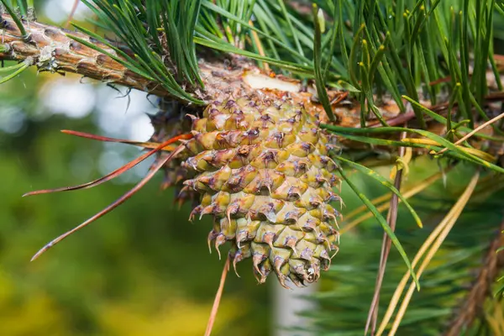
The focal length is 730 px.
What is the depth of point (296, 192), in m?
0.252
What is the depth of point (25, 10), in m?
0.266
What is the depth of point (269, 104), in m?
0.267
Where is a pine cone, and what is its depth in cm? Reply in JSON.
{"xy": [266, 186], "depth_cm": 25.2}
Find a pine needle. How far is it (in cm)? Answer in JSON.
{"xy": [112, 204], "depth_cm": 25.8}
